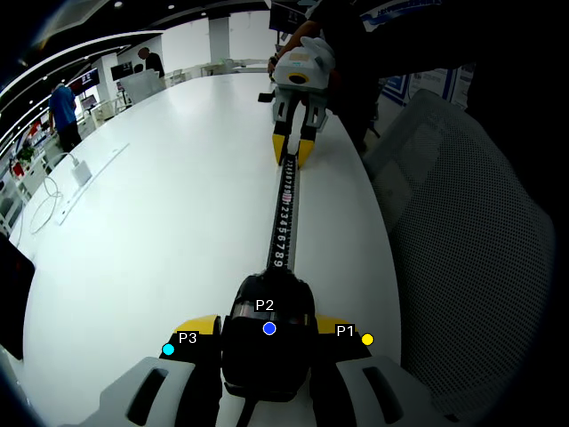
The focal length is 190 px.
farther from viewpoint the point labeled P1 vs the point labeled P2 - the point labeled P1
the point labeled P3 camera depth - 6cm
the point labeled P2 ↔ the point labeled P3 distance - 5cm
